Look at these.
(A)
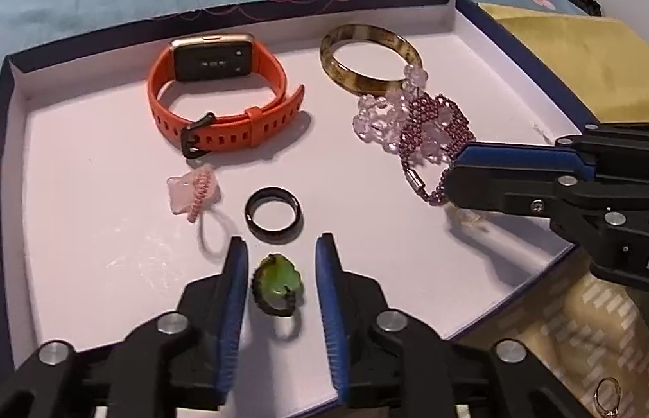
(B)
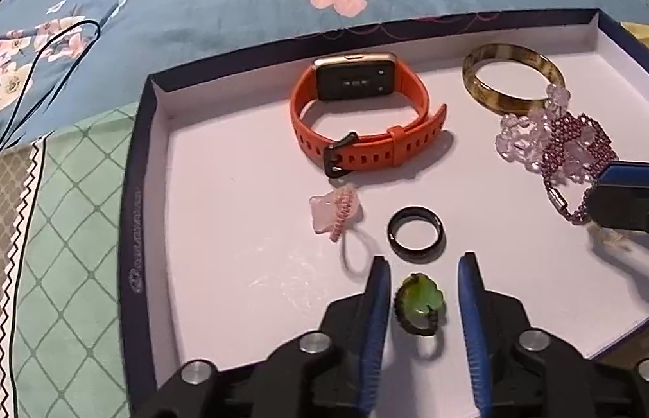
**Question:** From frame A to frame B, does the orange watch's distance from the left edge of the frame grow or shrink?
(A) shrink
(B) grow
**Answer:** (B)

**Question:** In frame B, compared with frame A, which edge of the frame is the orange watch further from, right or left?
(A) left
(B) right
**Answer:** (A)

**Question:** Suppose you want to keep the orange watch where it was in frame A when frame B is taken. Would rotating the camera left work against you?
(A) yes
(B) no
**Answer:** (A)

